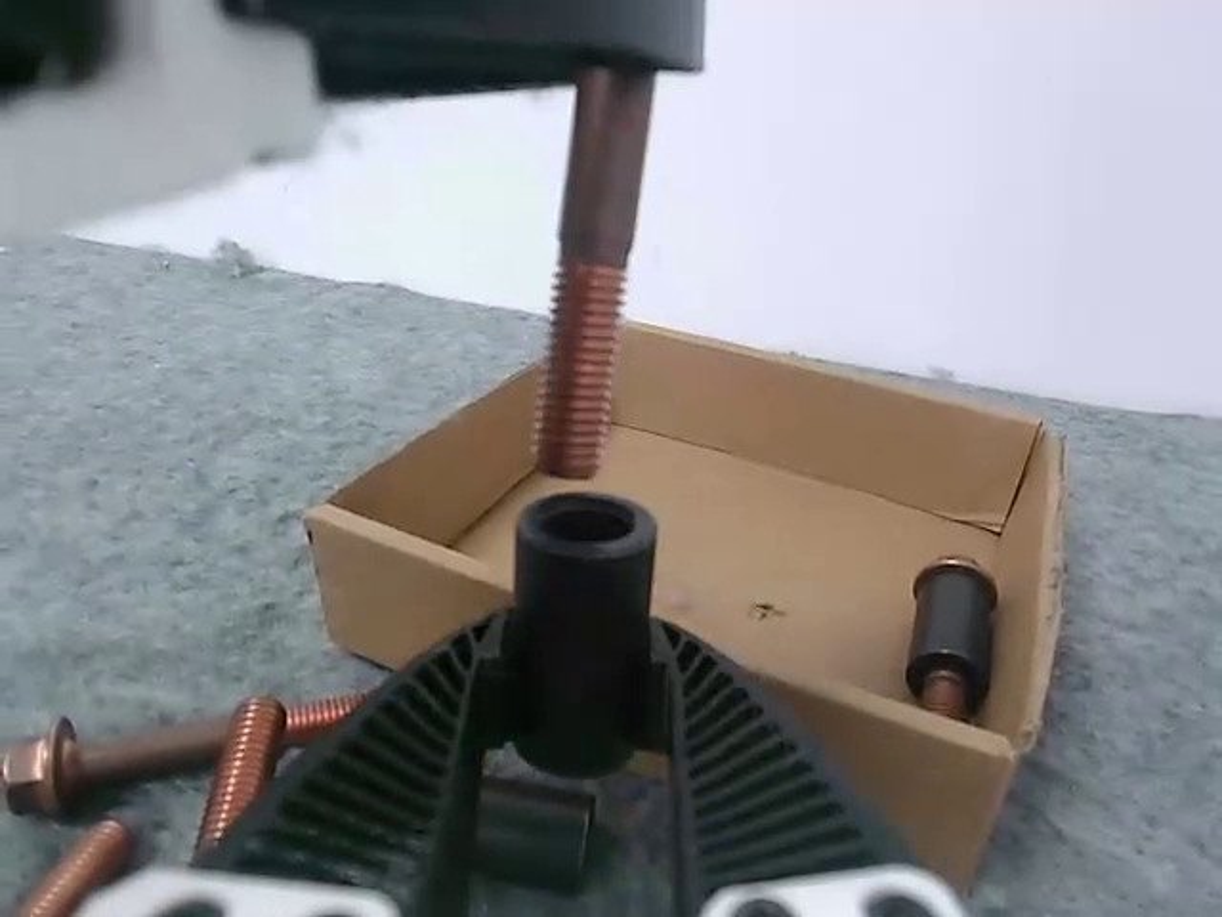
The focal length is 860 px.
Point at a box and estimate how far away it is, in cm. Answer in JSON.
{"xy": [842, 726], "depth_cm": 15.1}
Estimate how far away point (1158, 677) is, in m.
0.219
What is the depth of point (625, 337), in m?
0.303
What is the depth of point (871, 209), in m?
0.381
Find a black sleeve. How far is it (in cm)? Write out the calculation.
Location: (585, 614)
Edge pixels: (572, 776), (586, 494)
Apparent size = sqrt((586 - 572)^2 + (776 - 494)^2) = 282 px
Real size ≈ 3.7 cm
Depth = focal length * real size / apparent size = 860 * 3.7 / 282 = 11.3 cm
